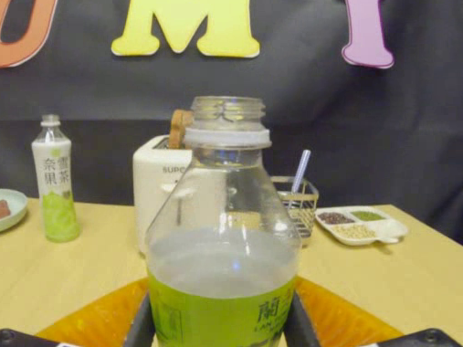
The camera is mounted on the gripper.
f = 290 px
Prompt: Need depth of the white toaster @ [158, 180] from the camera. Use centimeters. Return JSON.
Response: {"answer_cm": 35.2}

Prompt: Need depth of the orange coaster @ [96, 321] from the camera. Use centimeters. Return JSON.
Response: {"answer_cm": 9.3}

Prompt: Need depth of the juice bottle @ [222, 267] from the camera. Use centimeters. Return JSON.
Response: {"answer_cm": 9.6}

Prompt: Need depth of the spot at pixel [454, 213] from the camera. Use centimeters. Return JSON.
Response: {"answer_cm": 74.5}

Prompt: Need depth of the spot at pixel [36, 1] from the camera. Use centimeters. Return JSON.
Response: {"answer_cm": 49.5}

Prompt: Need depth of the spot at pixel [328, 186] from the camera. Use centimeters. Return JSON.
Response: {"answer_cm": 70.9}

